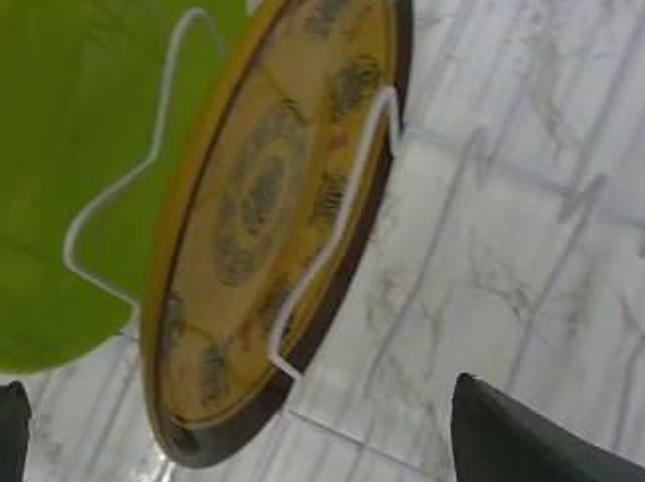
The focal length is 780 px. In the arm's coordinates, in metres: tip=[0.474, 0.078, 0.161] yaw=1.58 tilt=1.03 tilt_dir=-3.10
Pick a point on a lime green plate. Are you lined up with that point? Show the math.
Lime green plate: at (42, 46)
Going straight down, the gripper lands at: (262, 413)
Error right in the image ~ -0.052 m
Error up in the image ~ 0.092 m
Image right, in the arm's axes = (cos(yaw), sin(yaw)) = (cos(1.58), sin(1.58)) = (-0.009, 1.000)
Image up, in the arm's axes = (-sin(yaw), cos(yaw)) = (-1.000, -0.009)
Move = error right * image right + error up * image up = -0.052 * (-0.009, 1.000) + 0.092 * (-1.000, -0.009) = (-0.092, -0.053) m
Target = tip + move = (0.474, 0.078) + (-0.092, -0.053) = (0.382, 0.025) m
Distance to move = sqrt((-0.092)**2 + (-0.053)**2) = 0.106 m
Lined up (within 0.02 m)? 0.106 >= 0.02, so no
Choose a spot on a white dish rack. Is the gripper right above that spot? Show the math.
White dish rack: at (638, 252)
Going straight down, the gripper lands at: (262, 413)
Error right in the image ~ 0.140 m
Error up in the image ~ 0.059 m
Image right, in the arm's axes = (cos(yaw), sin(yaw)) = (cos(1.58), sin(1.58)) = (-0.009, 1.000)
Image up, in the arm's axes = (-sin(yaw), cos(yaw)) = (-1.000, -0.009)
Move = error right * image right + error up * image up = 0.140 * (-0.009, 1.000) + 0.059 * (-1.000, -0.009) = (-0.060, 0.139) m
Target = tip + move = (0.474, 0.078) + (-0.060, 0.139) = (0.414, 0.217) m
Distance to move = sqrt((-0.060)**2 + 0.139**2) = 0.151 m
Lined up (within 0.02 m)? 0.151 >= 0.02, so no
